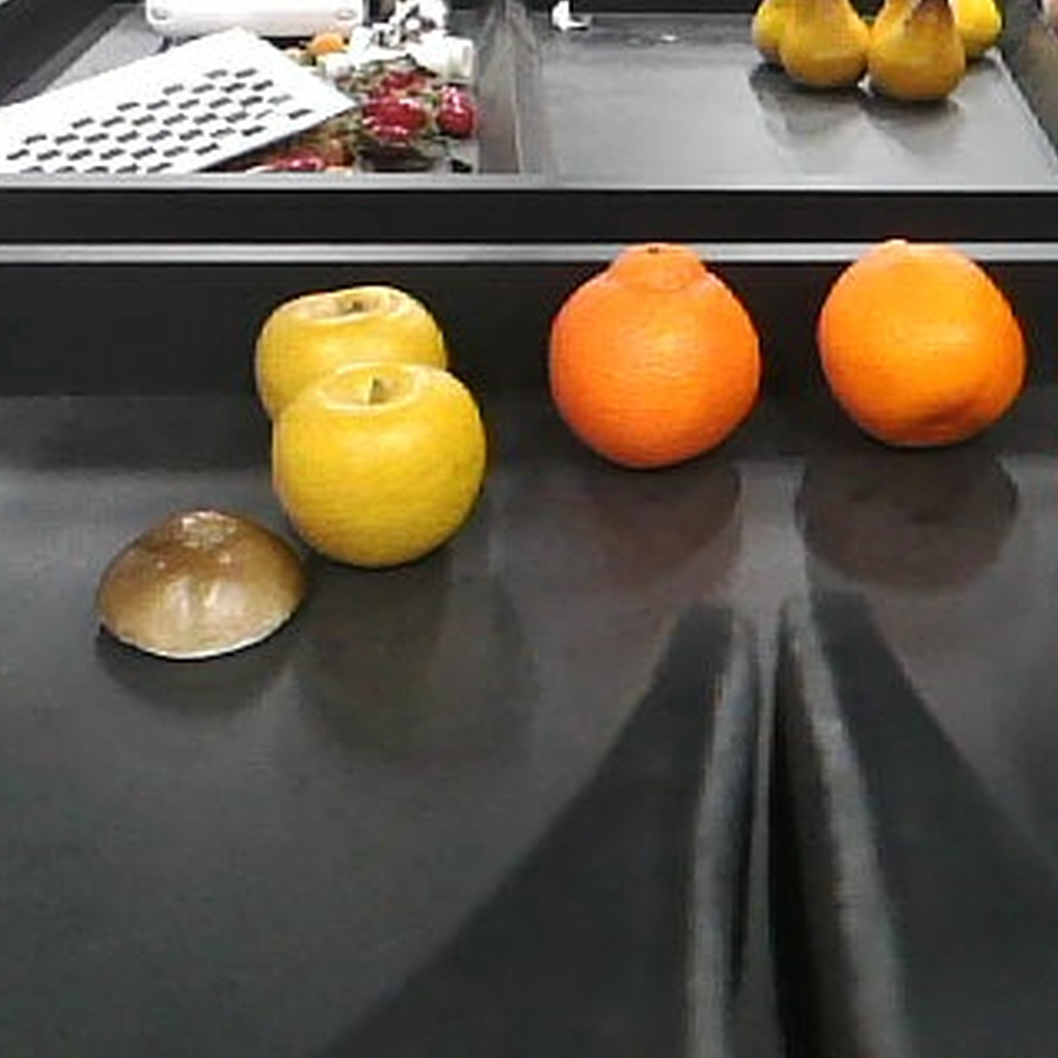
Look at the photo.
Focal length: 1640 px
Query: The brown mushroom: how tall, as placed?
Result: 2.5 centimetres
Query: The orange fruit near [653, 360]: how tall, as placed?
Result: 8.0 centimetres
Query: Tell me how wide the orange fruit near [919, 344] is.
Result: 9.3 centimetres
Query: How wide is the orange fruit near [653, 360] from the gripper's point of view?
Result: 9.1 centimetres
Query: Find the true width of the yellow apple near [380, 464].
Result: 7.7 centimetres
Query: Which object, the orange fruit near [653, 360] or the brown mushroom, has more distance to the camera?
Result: the orange fruit
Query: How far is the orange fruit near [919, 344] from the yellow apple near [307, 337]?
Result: 25.9 centimetres
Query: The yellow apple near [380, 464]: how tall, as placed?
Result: 6.1 centimetres
